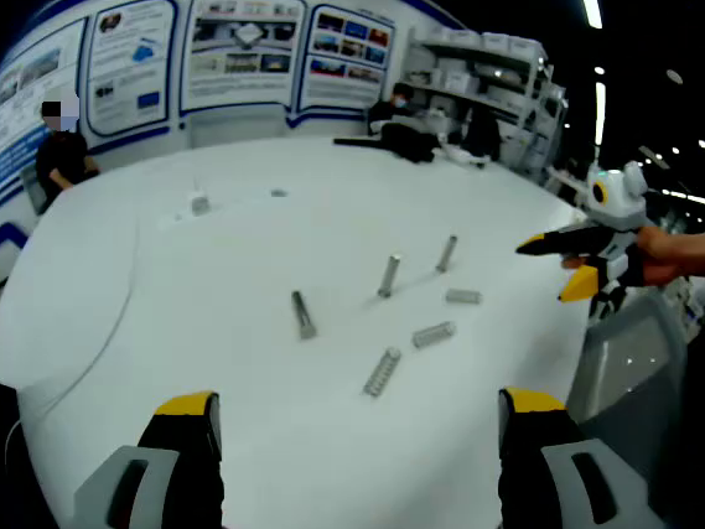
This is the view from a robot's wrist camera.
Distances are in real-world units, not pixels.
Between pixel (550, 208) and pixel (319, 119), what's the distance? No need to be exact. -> About 2053mm.
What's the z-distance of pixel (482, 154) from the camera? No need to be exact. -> About 1138mm.
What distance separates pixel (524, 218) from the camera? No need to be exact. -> About 693mm.
